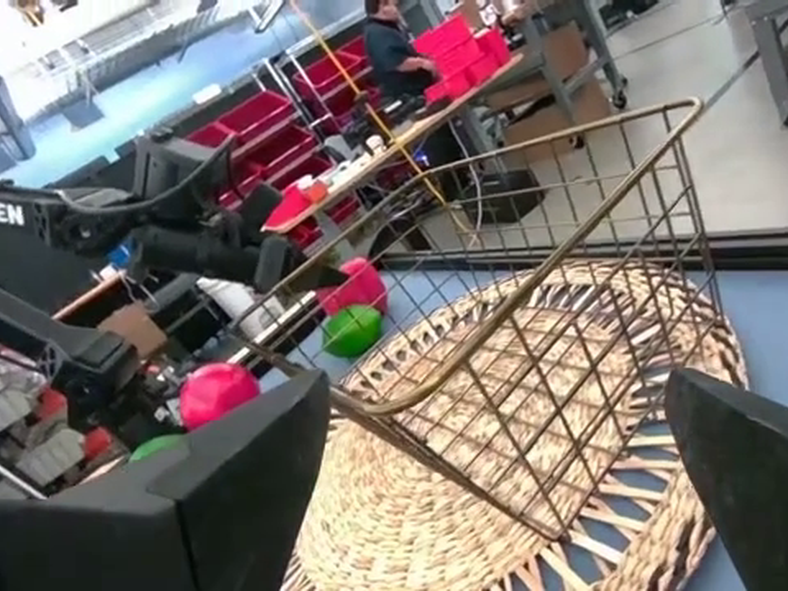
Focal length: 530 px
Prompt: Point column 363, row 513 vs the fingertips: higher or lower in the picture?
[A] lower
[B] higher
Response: A

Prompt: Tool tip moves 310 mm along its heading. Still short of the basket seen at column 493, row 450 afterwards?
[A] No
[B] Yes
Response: A

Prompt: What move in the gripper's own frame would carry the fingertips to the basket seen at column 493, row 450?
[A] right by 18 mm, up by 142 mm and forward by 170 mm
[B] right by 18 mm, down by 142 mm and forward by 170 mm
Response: B

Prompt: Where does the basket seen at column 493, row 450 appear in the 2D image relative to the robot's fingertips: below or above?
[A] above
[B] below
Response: B

